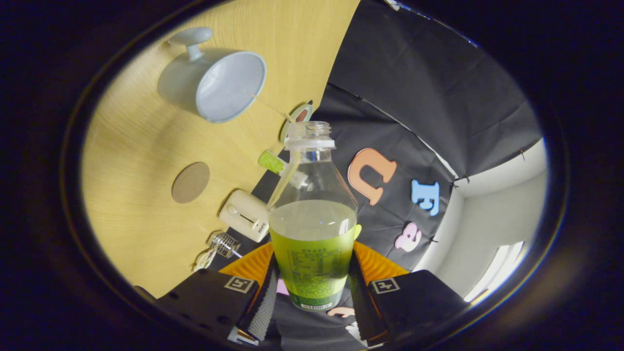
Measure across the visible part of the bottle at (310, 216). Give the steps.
Actual size ~ 6.0 cm
Edges: (268, 220), (356, 212)
Size in pixels = sqrt((356 - 268)**2 + (220 - 212)**2) = 88 px
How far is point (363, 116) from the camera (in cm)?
85.0
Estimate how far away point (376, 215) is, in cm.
88.8
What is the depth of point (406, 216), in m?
0.940
